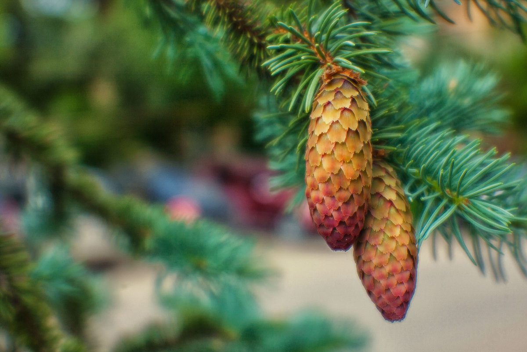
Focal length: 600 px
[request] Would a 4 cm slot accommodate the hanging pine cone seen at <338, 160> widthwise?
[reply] yes
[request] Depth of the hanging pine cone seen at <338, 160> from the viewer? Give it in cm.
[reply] The depth is 26.7 cm.
